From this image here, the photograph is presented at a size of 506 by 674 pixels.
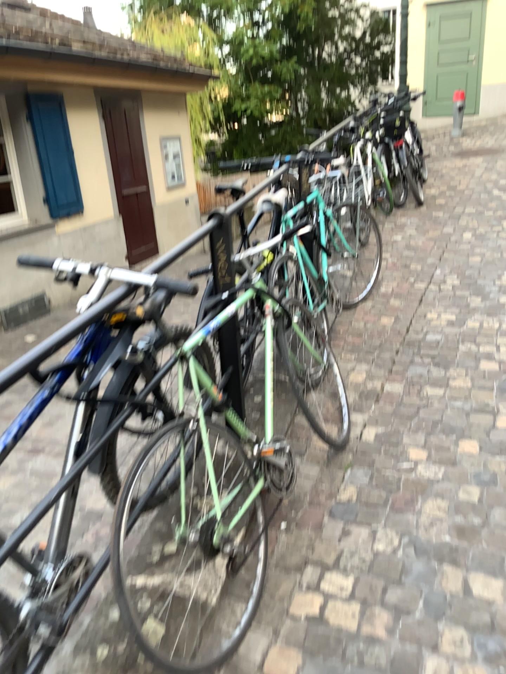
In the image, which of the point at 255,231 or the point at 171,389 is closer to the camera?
the point at 171,389

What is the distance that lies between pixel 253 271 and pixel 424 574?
1280mm

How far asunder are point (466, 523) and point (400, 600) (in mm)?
406

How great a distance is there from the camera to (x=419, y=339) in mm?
3236

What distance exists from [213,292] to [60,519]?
96 centimetres

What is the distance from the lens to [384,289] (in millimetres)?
3998

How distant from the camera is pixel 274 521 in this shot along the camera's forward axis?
2004 mm

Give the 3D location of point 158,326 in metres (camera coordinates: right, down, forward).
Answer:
(-0.27, -0.02, 1.58)

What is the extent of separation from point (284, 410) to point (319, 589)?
90 cm

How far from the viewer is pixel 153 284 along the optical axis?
1.45 meters

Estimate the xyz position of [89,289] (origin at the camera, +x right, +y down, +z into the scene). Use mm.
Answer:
(-431, -119, 1470)

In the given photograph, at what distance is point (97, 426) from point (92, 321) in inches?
11.9

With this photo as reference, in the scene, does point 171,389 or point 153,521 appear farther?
point 153,521

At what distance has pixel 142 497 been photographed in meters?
1.69

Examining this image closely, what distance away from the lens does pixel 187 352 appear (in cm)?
169

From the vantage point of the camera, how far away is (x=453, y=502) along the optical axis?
2021mm

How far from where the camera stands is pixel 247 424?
2326mm

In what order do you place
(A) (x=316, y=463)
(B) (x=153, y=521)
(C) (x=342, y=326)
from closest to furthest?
(B) (x=153, y=521) → (A) (x=316, y=463) → (C) (x=342, y=326)

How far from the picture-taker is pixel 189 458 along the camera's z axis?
1.97 metres

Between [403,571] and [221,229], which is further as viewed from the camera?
[221,229]

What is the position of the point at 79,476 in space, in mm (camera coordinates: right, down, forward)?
(-442, 358, 1416)

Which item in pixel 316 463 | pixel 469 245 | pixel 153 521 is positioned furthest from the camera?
pixel 469 245

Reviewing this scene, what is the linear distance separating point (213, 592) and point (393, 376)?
155 centimetres
